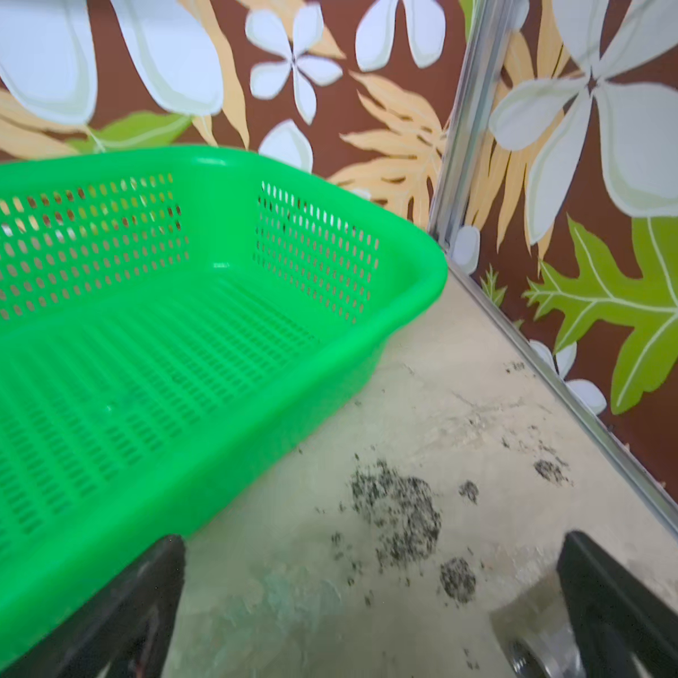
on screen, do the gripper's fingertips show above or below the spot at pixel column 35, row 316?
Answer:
below
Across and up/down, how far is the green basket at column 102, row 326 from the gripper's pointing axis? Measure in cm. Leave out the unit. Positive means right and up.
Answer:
-20.1, -3.1
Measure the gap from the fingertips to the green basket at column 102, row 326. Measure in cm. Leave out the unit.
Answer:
27.9
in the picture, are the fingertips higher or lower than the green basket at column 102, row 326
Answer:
lower
